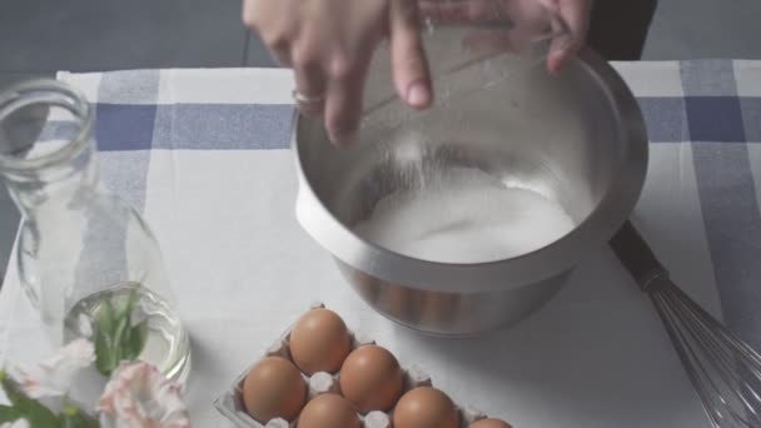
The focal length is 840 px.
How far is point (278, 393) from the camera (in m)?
0.551
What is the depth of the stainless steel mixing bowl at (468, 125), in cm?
62.8
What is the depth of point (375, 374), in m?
0.559
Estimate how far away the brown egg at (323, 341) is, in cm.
57.5
